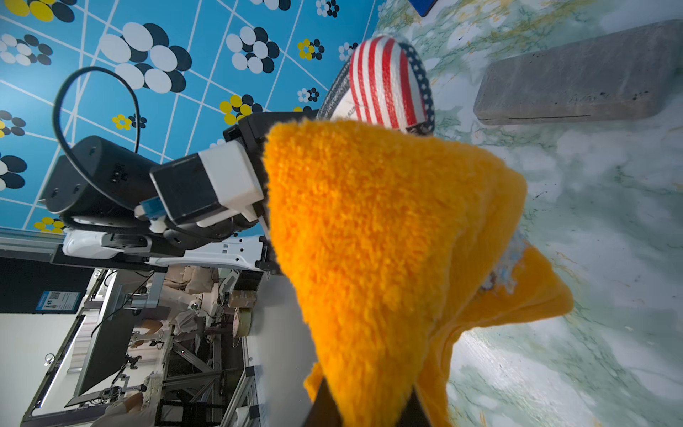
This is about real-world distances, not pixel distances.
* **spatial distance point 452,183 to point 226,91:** 708 mm
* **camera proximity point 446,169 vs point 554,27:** point 446,169
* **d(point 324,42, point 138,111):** 466 mm
